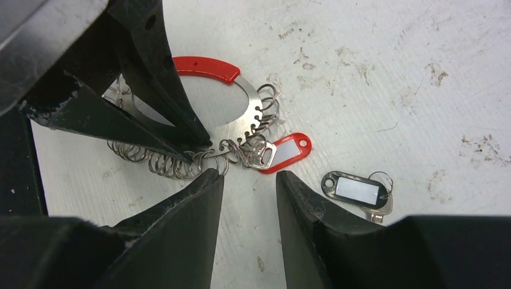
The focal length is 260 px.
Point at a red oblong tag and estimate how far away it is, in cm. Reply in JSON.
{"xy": [293, 144], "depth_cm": 21.4}
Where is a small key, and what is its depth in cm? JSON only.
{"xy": [376, 215], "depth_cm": 19.4}
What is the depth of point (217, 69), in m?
0.23
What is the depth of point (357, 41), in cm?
23.0
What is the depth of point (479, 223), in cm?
3.4
